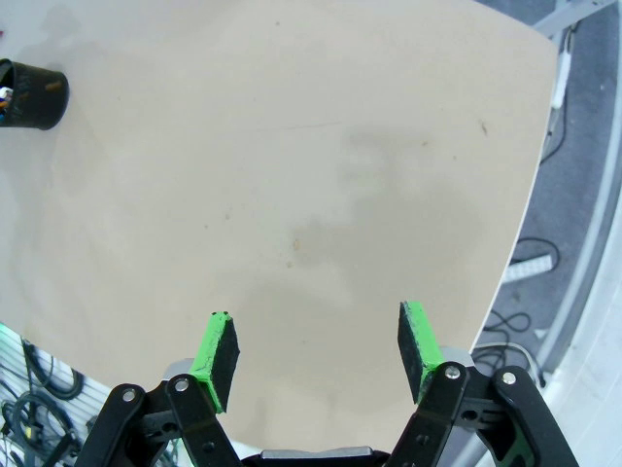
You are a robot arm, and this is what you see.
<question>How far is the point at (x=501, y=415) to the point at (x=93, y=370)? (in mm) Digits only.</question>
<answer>510</answer>
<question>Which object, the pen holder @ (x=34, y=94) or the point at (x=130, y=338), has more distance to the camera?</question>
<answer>point at (x=130, y=338)</answer>
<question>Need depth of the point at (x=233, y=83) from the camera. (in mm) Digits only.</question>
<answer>327</answer>
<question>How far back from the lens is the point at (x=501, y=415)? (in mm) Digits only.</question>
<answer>82</answer>
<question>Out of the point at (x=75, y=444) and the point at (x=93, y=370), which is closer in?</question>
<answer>point at (x=93, y=370)</answer>
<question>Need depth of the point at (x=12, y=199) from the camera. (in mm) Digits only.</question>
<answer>375</answer>
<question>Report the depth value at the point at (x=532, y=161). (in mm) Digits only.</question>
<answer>317</answer>
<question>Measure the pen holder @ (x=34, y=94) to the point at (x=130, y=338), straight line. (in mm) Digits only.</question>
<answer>319</answer>
